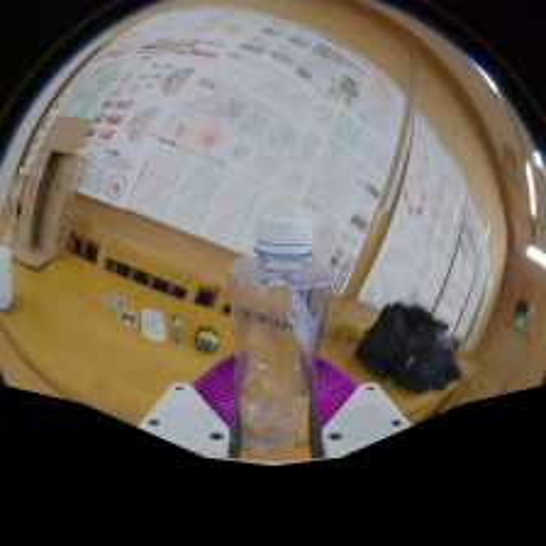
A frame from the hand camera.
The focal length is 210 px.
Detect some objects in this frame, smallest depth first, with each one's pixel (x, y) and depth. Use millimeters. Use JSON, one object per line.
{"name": "round sticker", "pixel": [127, 318], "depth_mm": 385}
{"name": "black bag", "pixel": [405, 347], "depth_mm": 552}
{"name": "paper poster", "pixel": [415, 259], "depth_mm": 951}

